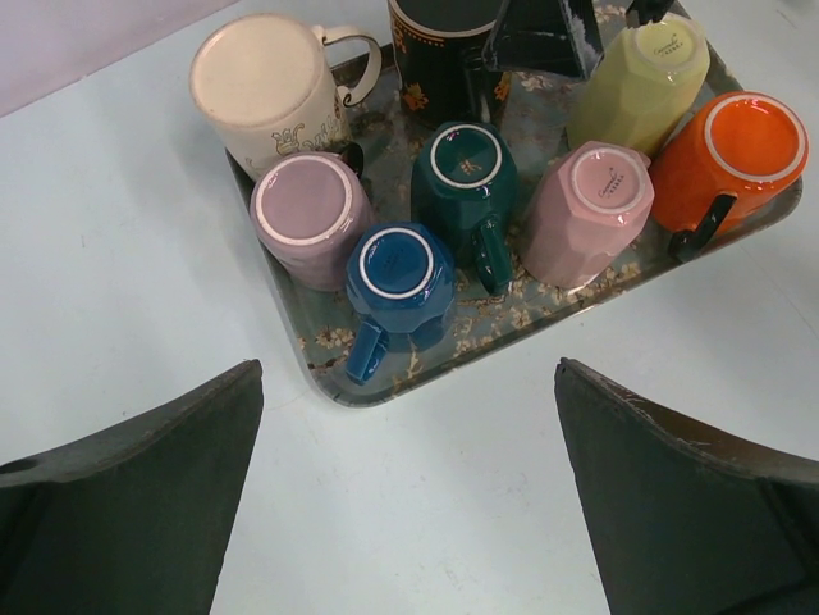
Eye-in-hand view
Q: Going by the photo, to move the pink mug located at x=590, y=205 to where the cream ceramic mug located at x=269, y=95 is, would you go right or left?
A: left
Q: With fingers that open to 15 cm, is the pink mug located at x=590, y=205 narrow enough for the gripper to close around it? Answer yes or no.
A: yes
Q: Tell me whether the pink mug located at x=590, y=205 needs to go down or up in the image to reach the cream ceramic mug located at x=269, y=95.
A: up
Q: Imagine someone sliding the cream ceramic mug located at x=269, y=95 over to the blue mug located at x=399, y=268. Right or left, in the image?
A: right
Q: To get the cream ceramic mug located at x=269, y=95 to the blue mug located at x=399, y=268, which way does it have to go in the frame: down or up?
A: down
